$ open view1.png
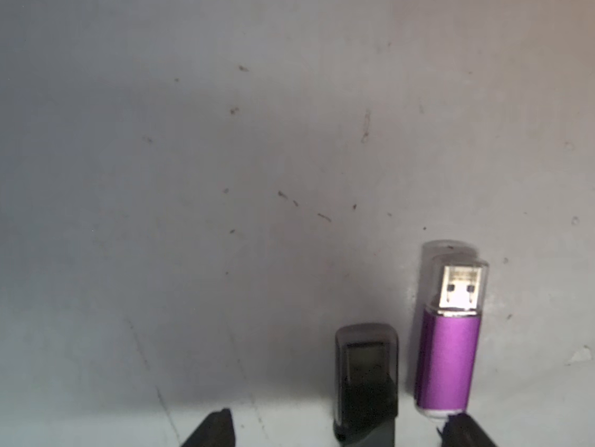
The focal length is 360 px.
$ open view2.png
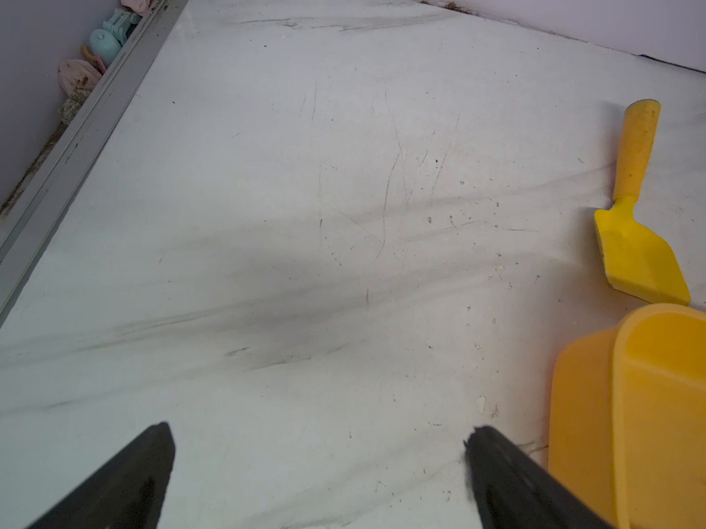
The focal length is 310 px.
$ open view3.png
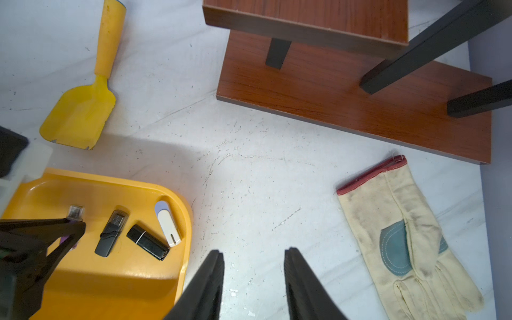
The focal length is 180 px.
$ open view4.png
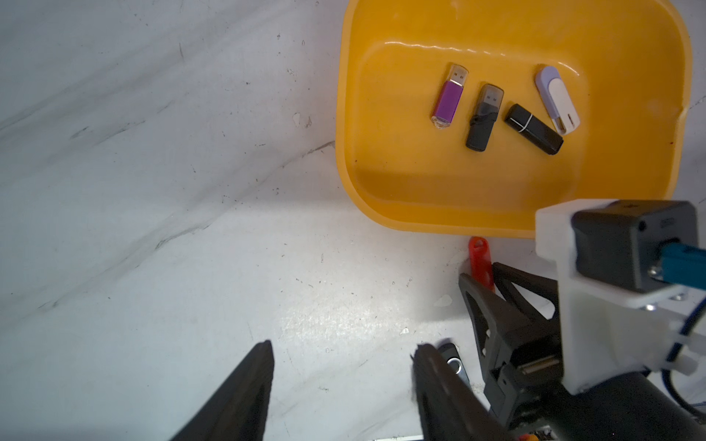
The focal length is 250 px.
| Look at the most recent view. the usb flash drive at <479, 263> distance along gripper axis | 13 cm |
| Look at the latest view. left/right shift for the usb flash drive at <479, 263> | 12 cm right |
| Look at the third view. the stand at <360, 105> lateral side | right |
